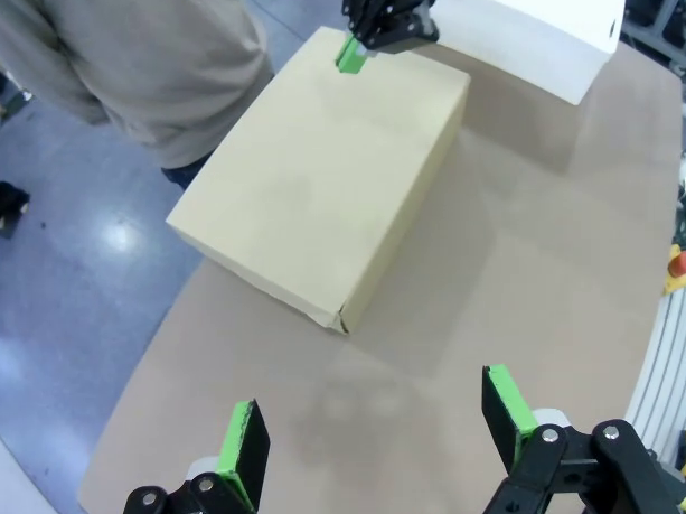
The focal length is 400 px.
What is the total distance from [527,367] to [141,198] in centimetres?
164.5

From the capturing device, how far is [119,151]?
1.710 m

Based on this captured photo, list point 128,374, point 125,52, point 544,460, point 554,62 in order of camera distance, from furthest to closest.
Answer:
point 128,374 > point 554,62 > point 125,52 > point 544,460

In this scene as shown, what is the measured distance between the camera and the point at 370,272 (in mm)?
411

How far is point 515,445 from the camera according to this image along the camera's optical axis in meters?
0.091

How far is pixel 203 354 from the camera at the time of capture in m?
0.485

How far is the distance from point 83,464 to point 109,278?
2.548ft

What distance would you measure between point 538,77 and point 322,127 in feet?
1.328

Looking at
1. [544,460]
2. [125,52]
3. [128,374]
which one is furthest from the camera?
[128,374]

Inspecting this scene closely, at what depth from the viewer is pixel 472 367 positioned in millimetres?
453

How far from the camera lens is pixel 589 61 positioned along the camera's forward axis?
479 mm

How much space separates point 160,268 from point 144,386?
1111 millimetres

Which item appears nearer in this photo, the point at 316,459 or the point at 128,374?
the point at 316,459

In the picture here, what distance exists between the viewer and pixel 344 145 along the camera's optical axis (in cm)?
43.1

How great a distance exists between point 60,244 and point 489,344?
6.097ft

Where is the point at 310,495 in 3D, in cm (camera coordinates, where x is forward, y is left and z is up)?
(41.5, 3.9, -27.7)

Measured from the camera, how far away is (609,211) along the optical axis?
1.667 feet

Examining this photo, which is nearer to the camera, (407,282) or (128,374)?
(407,282)

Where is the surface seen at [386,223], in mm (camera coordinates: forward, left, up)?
(397, -43, 33)

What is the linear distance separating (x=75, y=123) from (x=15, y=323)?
1.110m

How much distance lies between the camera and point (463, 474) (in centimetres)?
40.8

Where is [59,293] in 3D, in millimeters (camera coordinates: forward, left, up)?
(1484, 1255, -146)

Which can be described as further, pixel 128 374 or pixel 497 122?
pixel 128 374
